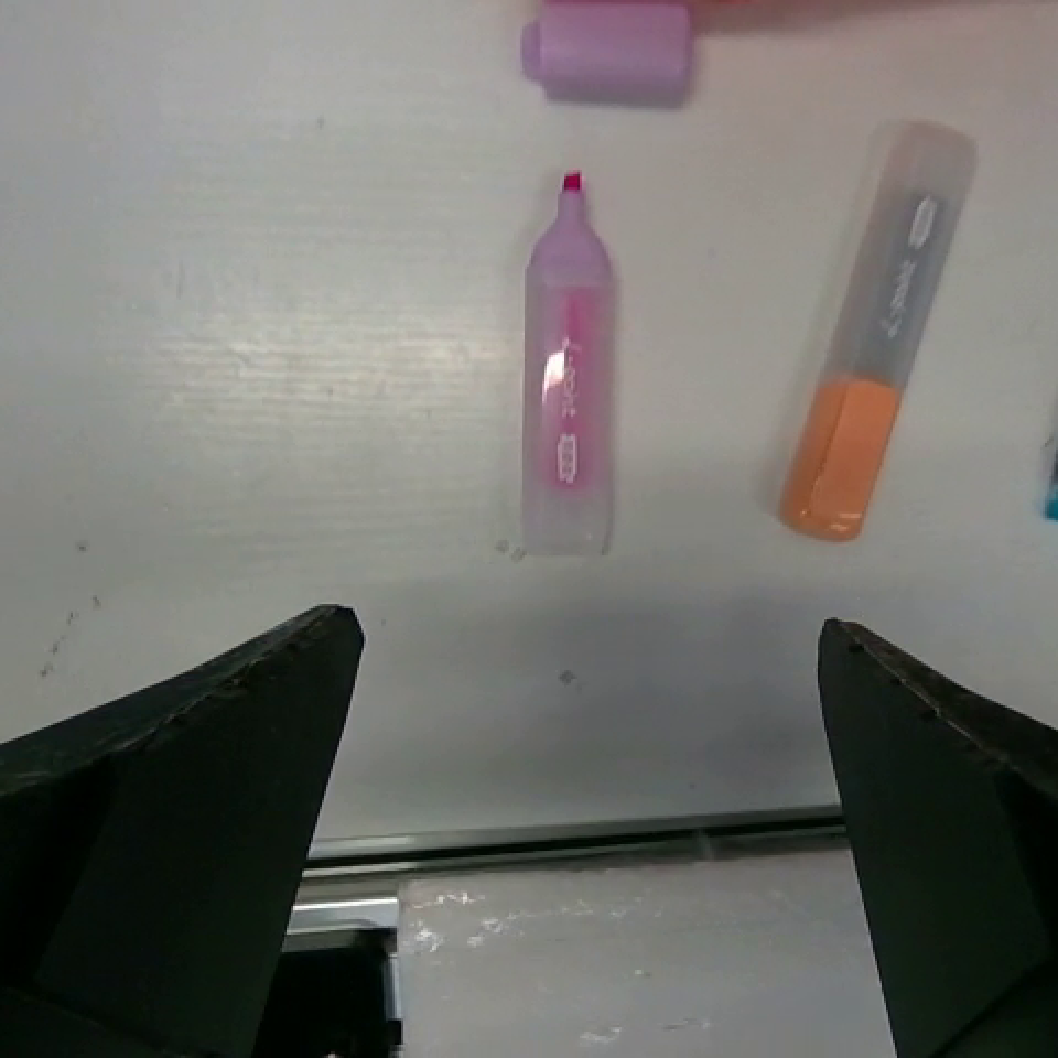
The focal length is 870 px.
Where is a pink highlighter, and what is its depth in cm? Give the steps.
Location: (569, 270)
Endpoints: (566, 554), (572, 173)
Span in pixels = √((572 − 566)² + (554 − 173)²) = 381 px
True span ≈ 10.5 cm
Distance from the camera = focal length × true span ÷ span in pixels = 870 × 10.5 ÷ 381 = 24.0 cm
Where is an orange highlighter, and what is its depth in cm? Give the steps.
Location: (922, 186)
Endpoints: (812, 536), (941, 126)
Span in pixels = √((941 − 812)² + (536 − 126)²) = 430 px
True span ≈ 12.2 cm
Distance from the camera = focal length × true span ÷ span in pixels = 870 × 12.2 ÷ 430 = 24.7 cm
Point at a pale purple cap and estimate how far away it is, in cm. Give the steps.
Location: (589, 49)
Endpoints: (523, 51), (691, 51)
Span in pixels = 691 − 523 = 168 px
True span ≈ 4.4 cm
Distance from the camera = focal length × true span ÷ span in pixels = 870 × 4.4 ÷ 168 = 22.8 cm
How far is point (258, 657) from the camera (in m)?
0.117
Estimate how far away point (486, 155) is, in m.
0.235
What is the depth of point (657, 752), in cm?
25.8
